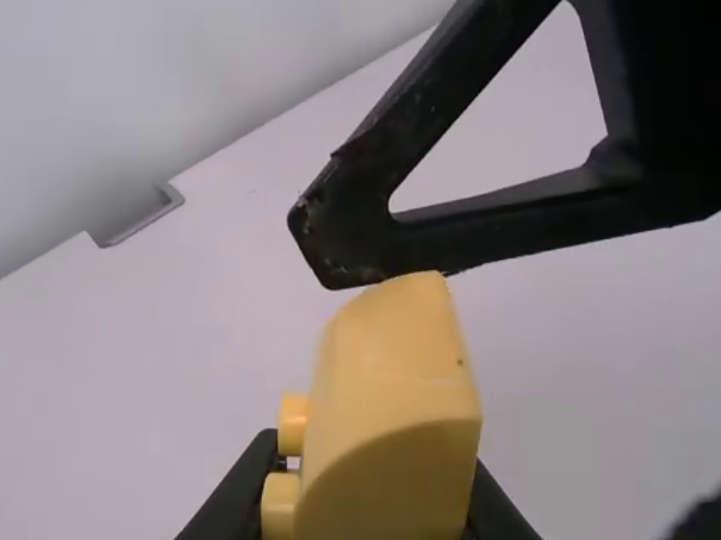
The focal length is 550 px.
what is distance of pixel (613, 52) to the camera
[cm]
8.8 centimeters
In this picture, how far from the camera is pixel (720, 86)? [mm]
92 millimeters
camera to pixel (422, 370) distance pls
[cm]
6.4 centimeters
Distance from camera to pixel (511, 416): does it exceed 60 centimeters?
no
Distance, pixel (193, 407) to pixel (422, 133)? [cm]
23.9 centimeters
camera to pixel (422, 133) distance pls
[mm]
82 millimeters
